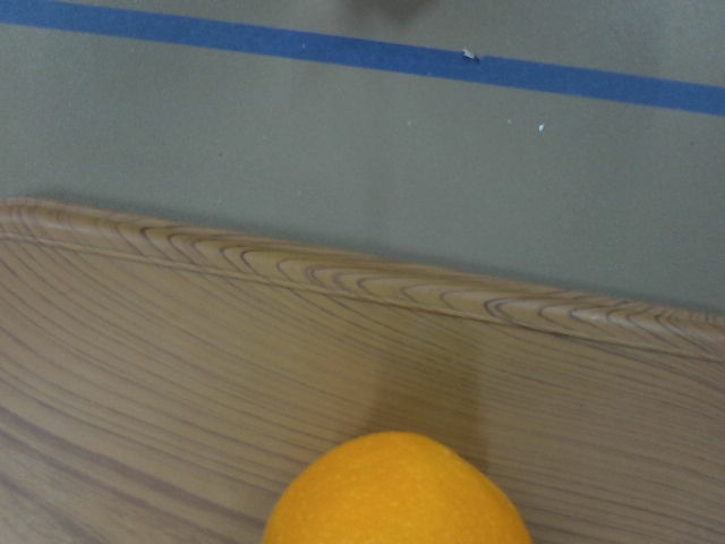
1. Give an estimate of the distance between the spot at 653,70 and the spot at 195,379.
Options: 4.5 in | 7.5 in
7.5 in
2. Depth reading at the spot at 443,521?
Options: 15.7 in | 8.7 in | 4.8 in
4.8 in
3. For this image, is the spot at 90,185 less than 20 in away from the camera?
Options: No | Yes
Yes
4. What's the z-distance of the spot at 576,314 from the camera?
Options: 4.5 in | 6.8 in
6.8 in
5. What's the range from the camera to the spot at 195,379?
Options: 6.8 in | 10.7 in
6.8 in
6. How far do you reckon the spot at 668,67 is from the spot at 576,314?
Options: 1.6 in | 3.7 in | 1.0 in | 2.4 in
3.7 in
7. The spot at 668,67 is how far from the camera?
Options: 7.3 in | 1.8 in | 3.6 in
7.3 in
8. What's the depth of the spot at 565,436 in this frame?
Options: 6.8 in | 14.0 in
6.8 in
